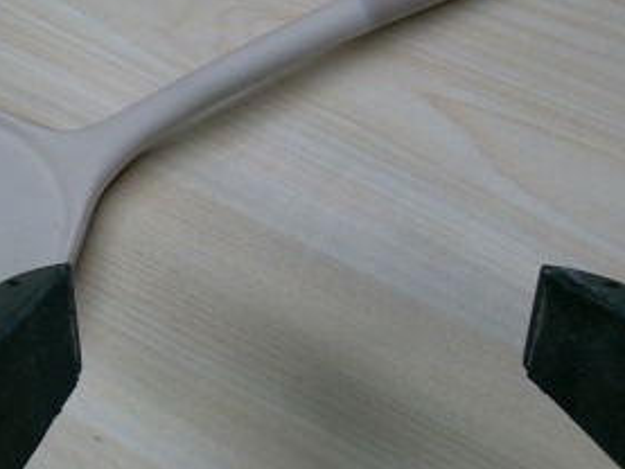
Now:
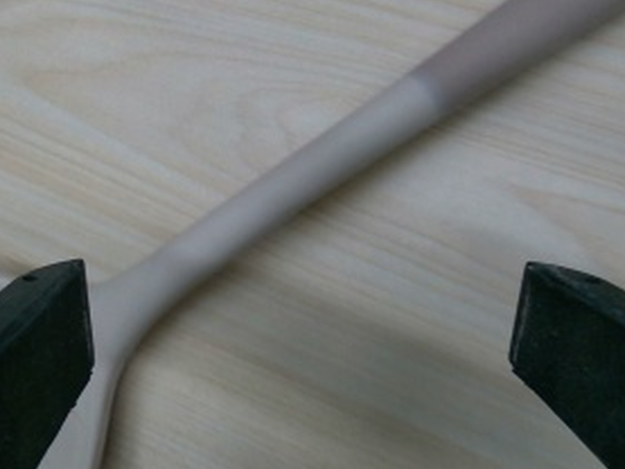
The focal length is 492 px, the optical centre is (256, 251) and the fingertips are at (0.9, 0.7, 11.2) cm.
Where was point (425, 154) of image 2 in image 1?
[356, 62]
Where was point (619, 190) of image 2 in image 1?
[499, 101]
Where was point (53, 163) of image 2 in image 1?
[58, 44]
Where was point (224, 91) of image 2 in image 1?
[207, 5]
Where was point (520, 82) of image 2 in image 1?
[432, 19]
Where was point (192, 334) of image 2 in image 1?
[160, 180]
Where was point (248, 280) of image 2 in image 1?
[211, 143]
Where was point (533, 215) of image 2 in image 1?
[435, 112]
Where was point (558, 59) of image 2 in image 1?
[462, 7]
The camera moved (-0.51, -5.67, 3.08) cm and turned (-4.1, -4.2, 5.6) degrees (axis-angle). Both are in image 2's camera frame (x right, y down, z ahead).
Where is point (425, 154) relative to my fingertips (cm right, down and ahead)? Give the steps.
Match in image 1: (356, 62)
Lens distortion: small
Without the rotation = (356, 62) rotated by (4.1, 4.2, -5.6) degrees = (376, 6)
Disparity in y = 6 - 154 = -148 px
Pixels from centre = 6 - 251 = -245 px
Depth = (focal length * move down - pixels from centre * move ahead) / disparity = (492 * (-5.67) - (-245) * 3.08) / (-148) = (-2789.64 - (-754.6)) / (-148) = -2035.04 / (-148) = 13.8 cm
Right of the camera = (x - centre x) * depth / focal length = (425 - 256) * 13.8 / 492 = 4.7 cm
Down from the camera = (y - centre y) * depth / focal length = (154 - 251) * 13.8 / 492 = -2.7 cm
From the fingertips = (right, down, depth) - fingertips = (4.7, -2.7, 13.8) - (0.9, 0.7, 11.2) = (3.8, -3.4, 2.6) cm
If I closed now, would that point be between the fingertips? no
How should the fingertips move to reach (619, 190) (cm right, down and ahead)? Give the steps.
Match in image 1: (499, 101)
Lens distortion: small
Without the rotation = (499, 101) rotated by (4.1, 4.2, -5.6) degrees = (534, 28)
Disparity in y = 28 - 190 = -162 px
Pixels from centre = 28 - 251 = -223 px
Depth = (focal length * move down - pixels from centre * move ahead) / disparity = (492 * (-5.67) - (-223) * 3.08) / (-162) = (-2789.64 - (-686.84)) / (-162) = -2102.8 / (-162) = 13.0 cm
Right of the camera = (x - centre x) * depth / focal length = (619 - 256) * 13.0 / 492 = 9.6 cm
Down from the camera = (y - centre y) * depth / focal length = (190 - 251) * 13.0 / 492 = -1.6 cm
From the fingertips = (right, down, depth) - fingertips = (9.6, -1.6, 13.0) - (0.9, 0.7, 11.2) = (8.7, -2.3, 1.8) cm
If I closed now, would that point be between the fingertips? no
